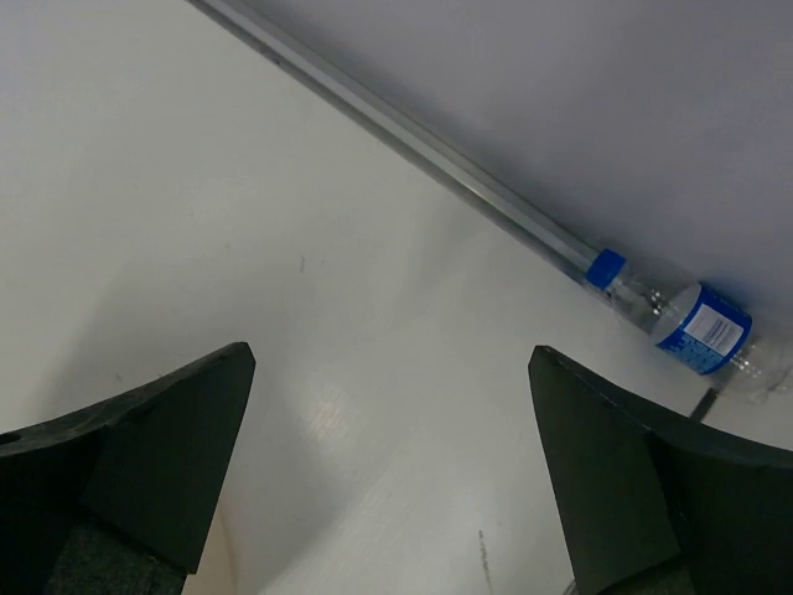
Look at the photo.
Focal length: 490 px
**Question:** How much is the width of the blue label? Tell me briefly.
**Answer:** 0.041 meters

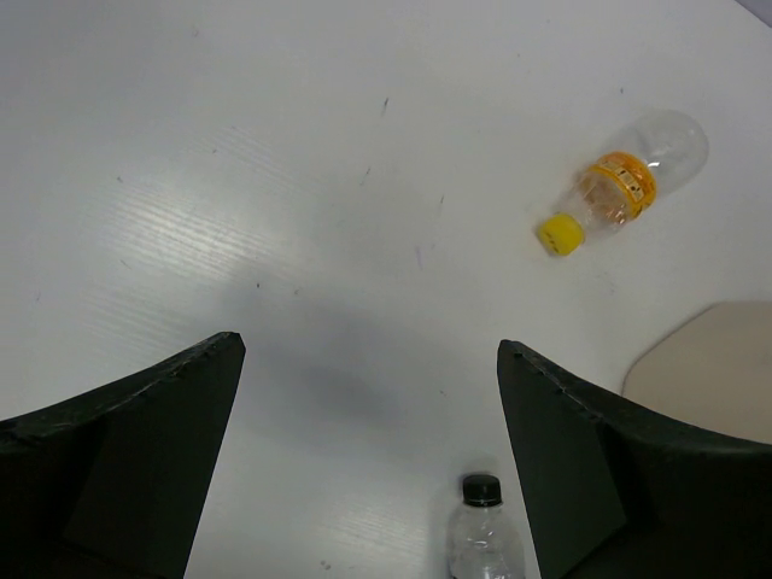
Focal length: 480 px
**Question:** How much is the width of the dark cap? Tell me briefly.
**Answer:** 0.028 meters

